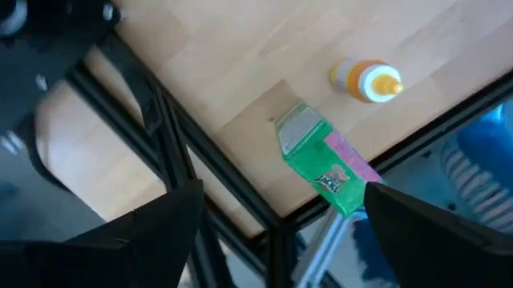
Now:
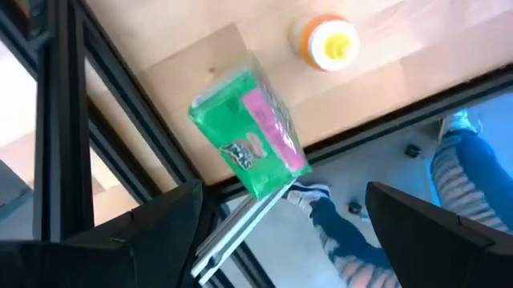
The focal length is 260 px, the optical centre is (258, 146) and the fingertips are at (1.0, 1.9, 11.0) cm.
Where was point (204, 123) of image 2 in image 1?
[297, 165]
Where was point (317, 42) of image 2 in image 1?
[366, 85]
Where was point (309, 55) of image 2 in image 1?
[360, 95]
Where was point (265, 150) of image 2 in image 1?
[348, 175]
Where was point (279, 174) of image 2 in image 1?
[361, 191]
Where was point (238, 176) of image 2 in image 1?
[328, 200]
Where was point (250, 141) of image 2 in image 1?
[335, 170]
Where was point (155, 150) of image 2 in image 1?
[237, 196]
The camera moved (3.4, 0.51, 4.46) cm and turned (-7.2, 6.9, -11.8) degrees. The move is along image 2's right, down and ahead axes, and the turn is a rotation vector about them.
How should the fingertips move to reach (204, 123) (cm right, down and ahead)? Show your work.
Same point in image 1: (297, 165)
Lens distortion: small
Corrected for the turn = (297, 165) rotated by (7.2, -6.9, 11.8) degrees = (264, 137)
Parallax in x = 264 − 204 = 60 px
Pixels from centre = 264 − 258 = 6 px
Depth = (focal length × move right − pixels from centre × move ahead) ÷ parallax = (260 × 3.4 − 6 × 4.46) ÷ 60 = (884 − 26.76) ÷ 60 = 857.24 ÷ 60 = 14.3 cm
Right of the camera = (x − centre x) × depth ÷ focal length = (204 − 258) × 14.3 ÷ 260 = -3.0 cm
Down from the camera = (y − centre y) × depth ÷ focal length = (123 − 146) × 14.3 ÷ 260 = -1.3 cm
From the fingertips = (right, down, depth) − fingertips = (-3.0, -1.3, 14.3) − (1.0, 1.9, 11.0) = (-4.0, -3.2, 3.3) cm
Would closing now pinch that exact spot? no
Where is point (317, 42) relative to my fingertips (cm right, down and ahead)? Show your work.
Same point in image 1: (366, 85)
Lens distortion: small
Corrected for the turn = (366, 85) rotated by (7.2, -6.9, 11.8) degrees = (347, 73)
Parallax in y = 73 − 42 = 31 px
Pixels from centre = 73 − 146 = -73 px
Depth = (focal length × move down − pixels from centre × move ahead) ÷ parallax = (260 × 0.51 − (-73) × 4.46) ÷ 31 = (132.6 − (-325.58)) ÷ 31 = 458.18 ÷ 31 = 14.8 cm
Right of the camera = (x − centre x) × depth ÷ focal length = (317 − 258) × 14.8 ÷ 260 = 3.4 cm
Down from the camera = (y − centre y) × depth ÷ focal length = (42 − 146) × 14.8 ÷ 260 = -5.9 cm
From the fingertips = (right, down, depth) − fingertips = (3.4, -5.9, 14.8) − (1.0, 1.9, 11.0) = (2.4, -7.8, 3.8) cm
Would closing now pinch that exact spot? no
